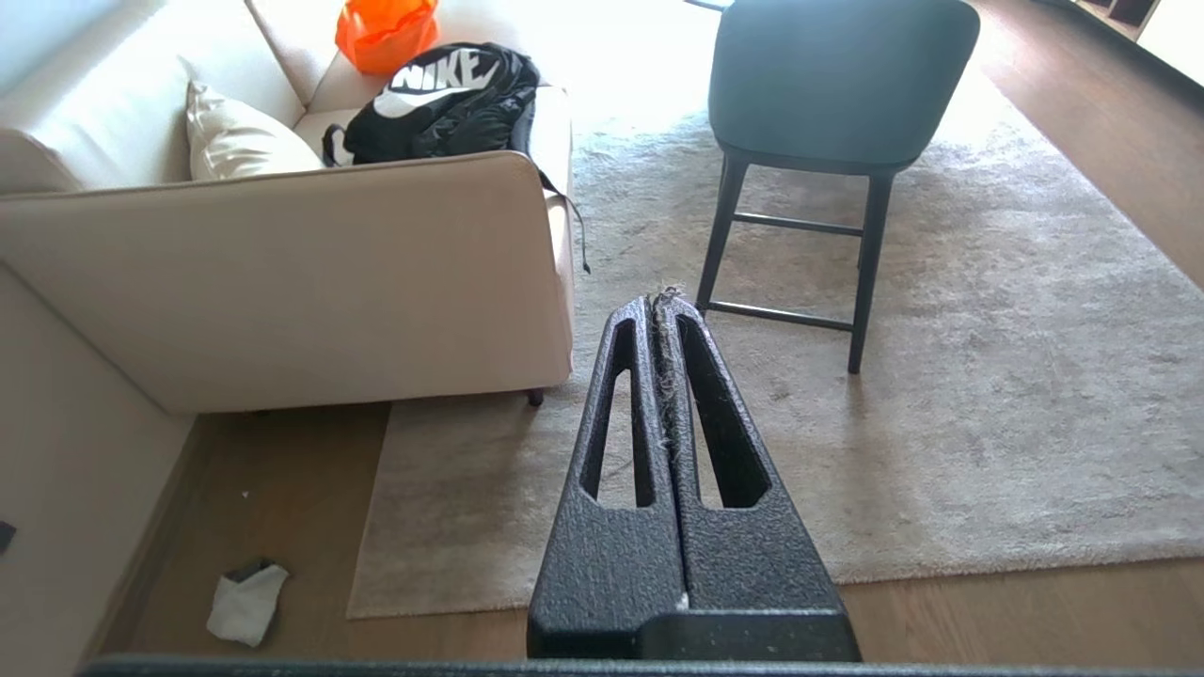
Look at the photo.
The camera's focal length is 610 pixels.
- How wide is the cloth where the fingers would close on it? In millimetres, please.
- Just about 113 mm.
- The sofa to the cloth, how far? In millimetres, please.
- Approximately 608 mm.
